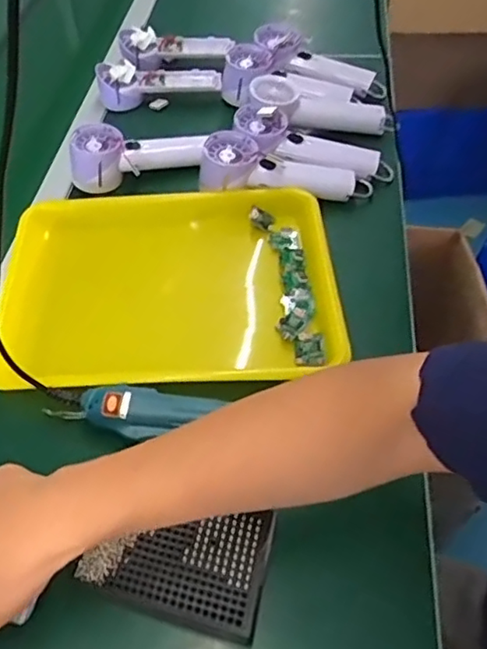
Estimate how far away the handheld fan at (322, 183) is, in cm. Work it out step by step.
Opposite edges: (199, 171), (371, 185)
Actual size ≈ 20.3 cm
Size in the image = √((371 − 199)² + (185 − 171)²) = 173 px
Focal length ≈ 600 px
Distance from the camera = focal length × actual size ÷ size in the image = 600 × 20.3 ÷ 173 = 70.4 cm
